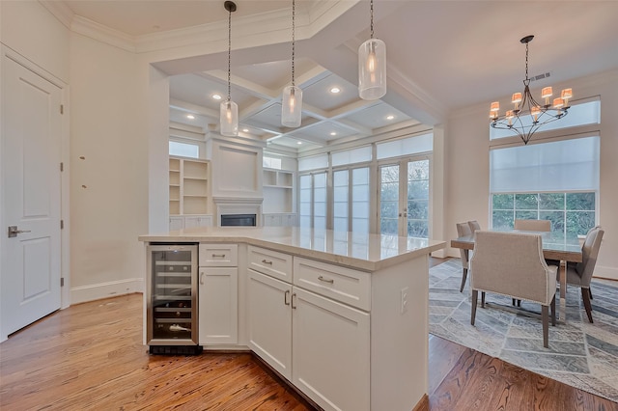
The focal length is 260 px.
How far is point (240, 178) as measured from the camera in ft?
21.4

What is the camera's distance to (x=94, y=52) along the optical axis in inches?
118

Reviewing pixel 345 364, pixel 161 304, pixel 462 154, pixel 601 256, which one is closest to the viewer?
pixel 345 364

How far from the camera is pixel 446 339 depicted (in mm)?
2207

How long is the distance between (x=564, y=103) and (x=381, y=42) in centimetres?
289

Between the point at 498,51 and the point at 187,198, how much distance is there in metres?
6.13

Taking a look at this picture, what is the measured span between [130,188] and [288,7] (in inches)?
107

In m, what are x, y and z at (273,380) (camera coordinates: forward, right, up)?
(1.70, -0.23, -1.15)

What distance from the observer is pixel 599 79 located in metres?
3.84

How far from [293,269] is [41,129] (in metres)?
2.99

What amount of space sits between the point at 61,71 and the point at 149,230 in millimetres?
1909

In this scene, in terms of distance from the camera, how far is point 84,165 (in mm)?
2939

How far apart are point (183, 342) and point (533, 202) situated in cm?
550

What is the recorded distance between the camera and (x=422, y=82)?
13.4 feet

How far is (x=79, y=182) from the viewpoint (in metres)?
2.92

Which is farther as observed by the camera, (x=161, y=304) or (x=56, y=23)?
(x=56, y=23)

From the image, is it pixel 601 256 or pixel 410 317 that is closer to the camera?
pixel 410 317

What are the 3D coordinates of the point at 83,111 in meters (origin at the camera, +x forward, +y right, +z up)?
(2.94, -2.56, 1.07)

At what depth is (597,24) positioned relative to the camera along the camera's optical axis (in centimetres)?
277

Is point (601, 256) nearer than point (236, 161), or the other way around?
point (601, 256)

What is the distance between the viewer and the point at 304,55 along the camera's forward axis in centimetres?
282

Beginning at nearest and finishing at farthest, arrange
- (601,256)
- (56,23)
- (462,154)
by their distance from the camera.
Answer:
(56,23) < (601,256) < (462,154)

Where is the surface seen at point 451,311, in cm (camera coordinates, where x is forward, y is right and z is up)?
(277, 152, -113)
